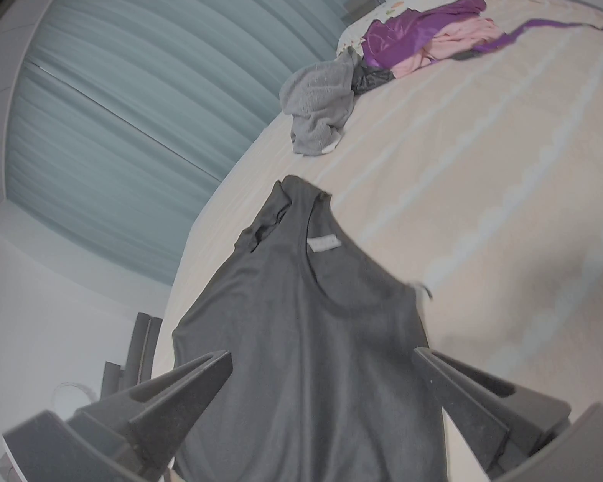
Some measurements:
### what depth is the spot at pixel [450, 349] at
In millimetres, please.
94 mm

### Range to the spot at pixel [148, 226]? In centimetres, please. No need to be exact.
169 cm

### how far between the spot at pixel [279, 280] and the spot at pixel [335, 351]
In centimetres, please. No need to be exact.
12 cm

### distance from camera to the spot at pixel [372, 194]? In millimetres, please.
207 mm

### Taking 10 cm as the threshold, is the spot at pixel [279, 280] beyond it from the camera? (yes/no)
yes

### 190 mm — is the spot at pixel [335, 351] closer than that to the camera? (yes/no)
yes

